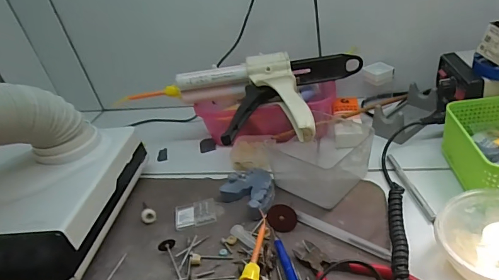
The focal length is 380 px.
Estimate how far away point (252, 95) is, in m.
0.46
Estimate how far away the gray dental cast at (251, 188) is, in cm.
43.8
